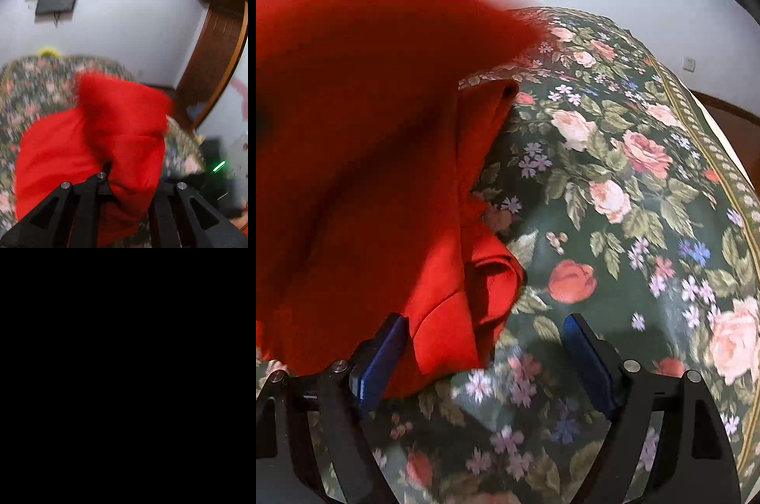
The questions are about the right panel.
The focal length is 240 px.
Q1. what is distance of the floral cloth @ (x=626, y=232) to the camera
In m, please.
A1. Roughly 0.142 m.

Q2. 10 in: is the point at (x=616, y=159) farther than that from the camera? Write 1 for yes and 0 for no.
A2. 0

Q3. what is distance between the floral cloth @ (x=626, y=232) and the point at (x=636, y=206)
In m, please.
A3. Roughly 0.024 m.

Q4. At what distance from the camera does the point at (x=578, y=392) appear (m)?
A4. Roughly 0.102 m.

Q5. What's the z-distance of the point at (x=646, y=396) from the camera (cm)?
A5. Roughly 5.5 cm.

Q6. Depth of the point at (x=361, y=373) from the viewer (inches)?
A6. Roughly 2.4 in.

